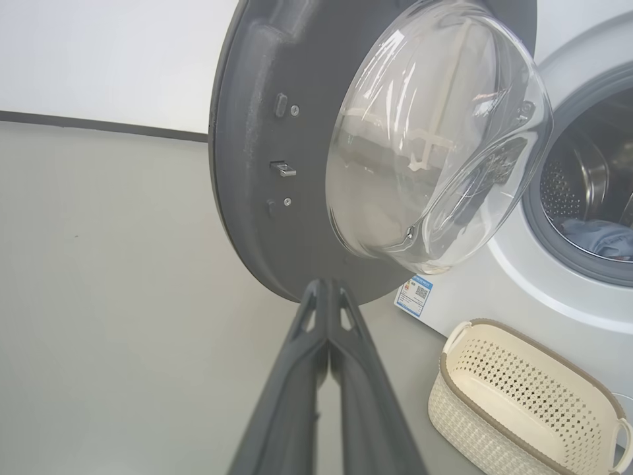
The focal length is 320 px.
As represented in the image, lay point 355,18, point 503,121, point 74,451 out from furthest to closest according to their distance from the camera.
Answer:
point 74,451, point 503,121, point 355,18

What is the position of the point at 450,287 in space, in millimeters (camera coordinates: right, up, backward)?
(273, -104, -641)

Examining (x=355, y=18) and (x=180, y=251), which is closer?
(x=355, y=18)

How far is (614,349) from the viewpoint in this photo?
1.562 ft

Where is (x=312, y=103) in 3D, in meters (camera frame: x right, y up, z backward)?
(-0.002, 0.097, -0.231)

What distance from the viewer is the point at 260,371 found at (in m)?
0.601

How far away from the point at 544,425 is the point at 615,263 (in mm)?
323

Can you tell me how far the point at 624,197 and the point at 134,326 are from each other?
3.489ft

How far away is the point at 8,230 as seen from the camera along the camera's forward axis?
0.828 m

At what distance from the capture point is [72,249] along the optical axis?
2.638 feet

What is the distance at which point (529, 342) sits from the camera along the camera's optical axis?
1.836 feet

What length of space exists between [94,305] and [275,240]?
58.7 cm

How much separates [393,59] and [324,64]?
62mm

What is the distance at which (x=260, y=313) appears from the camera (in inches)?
28.23

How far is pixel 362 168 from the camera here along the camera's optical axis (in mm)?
271

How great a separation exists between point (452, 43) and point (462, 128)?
0.069m

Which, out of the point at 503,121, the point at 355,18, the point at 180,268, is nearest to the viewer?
the point at 355,18

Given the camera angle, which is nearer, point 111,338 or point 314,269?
point 314,269

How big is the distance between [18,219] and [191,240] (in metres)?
0.459

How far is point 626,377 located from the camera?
1.561ft

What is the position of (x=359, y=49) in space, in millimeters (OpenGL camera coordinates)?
(32, 139, -231)

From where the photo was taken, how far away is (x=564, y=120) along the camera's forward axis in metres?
0.429

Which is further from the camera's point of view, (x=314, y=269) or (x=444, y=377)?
(x=444, y=377)
